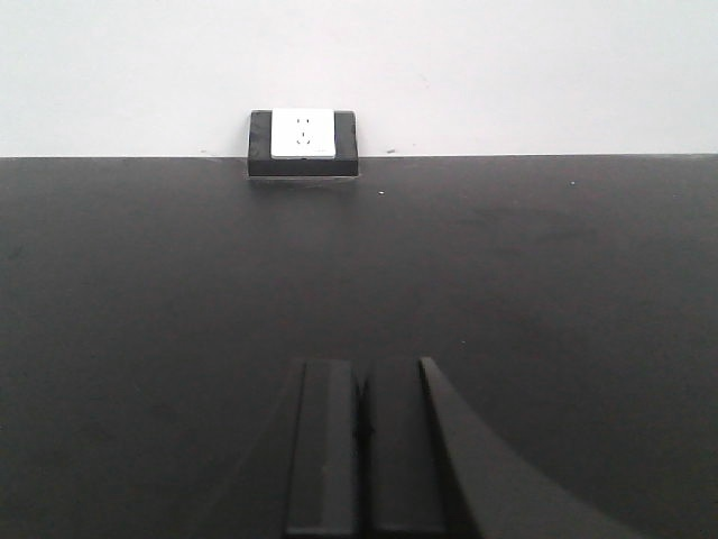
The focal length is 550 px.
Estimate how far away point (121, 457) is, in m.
0.310
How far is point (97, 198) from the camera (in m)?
0.648
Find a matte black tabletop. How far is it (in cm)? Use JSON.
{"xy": [539, 258], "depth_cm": 54.1}
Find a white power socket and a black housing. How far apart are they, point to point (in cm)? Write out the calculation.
White power socket: pixel (301, 134), depth ~ 74.8 cm
Black housing: pixel (259, 145), depth ~ 73.9 cm
Difference across the image ~ 5.7 cm
Depth difference = 74.8 - 73.9 = 0.9 cm
Distance = sqrt(difference across the image**2 + depth difference**2) = sqrt(5.7**2 + 0.9**2) = 5.8 cm
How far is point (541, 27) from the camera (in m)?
0.765
